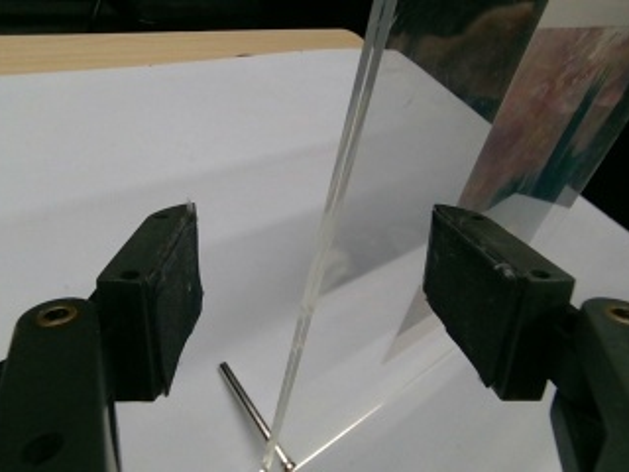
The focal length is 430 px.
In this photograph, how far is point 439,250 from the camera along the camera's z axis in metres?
0.101

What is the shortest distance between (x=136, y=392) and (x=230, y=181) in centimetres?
29.4

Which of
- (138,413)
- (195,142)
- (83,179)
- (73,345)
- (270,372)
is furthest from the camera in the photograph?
(195,142)

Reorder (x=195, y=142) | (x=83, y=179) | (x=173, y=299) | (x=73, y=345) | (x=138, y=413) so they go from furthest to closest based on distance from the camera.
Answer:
(x=195, y=142) > (x=83, y=179) > (x=138, y=413) > (x=173, y=299) > (x=73, y=345)

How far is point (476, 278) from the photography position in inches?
3.42

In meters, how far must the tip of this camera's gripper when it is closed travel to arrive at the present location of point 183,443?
0.165

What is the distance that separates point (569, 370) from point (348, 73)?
1.758 ft

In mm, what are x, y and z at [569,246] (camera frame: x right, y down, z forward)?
(266, 11, 465)

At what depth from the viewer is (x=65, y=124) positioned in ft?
1.101

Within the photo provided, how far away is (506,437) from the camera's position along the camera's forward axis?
28.8cm

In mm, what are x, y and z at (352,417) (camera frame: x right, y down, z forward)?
(23, 110, 259)

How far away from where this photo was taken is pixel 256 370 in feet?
0.843

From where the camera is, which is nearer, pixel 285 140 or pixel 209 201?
pixel 209 201

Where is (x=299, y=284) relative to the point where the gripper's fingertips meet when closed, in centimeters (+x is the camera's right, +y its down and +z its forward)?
(-1.3, 3.3, 19.9)

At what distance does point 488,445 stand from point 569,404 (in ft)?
0.794

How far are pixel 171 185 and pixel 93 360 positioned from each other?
0.953 ft

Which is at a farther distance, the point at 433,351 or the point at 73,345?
the point at 433,351

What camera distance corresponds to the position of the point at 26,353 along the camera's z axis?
0.059m

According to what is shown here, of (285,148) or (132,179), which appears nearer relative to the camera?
(132,179)

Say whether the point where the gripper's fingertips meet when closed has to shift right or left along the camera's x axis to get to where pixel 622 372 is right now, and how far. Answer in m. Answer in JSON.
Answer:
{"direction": "right", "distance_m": 0.040}

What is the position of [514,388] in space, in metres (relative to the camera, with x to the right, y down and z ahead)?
(0.036, 0.028, 0.080)

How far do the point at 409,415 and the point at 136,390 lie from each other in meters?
0.236

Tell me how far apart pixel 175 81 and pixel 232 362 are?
11.78 inches

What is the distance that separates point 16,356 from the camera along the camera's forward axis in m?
0.058

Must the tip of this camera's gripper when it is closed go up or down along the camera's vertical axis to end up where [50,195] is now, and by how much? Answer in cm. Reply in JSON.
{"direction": "up", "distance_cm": 3.1}

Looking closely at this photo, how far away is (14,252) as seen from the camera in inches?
9.95

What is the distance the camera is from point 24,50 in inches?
15.75
